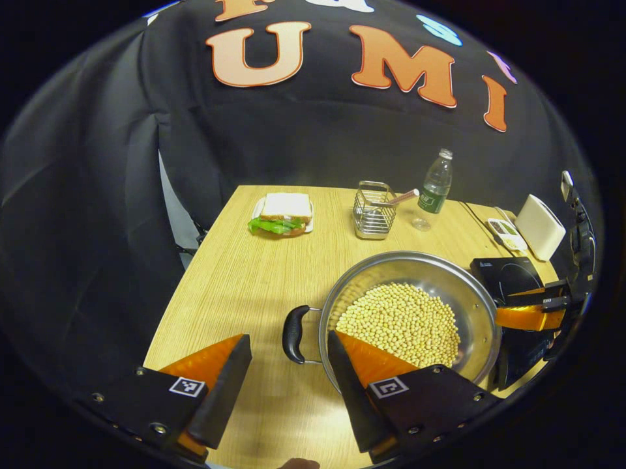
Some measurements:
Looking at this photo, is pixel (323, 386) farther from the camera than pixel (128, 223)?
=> no
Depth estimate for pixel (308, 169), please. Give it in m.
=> 0.595 meters
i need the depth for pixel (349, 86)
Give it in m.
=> 0.401 meters
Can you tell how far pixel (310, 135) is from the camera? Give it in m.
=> 0.516 meters
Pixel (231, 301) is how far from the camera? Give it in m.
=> 0.281 meters
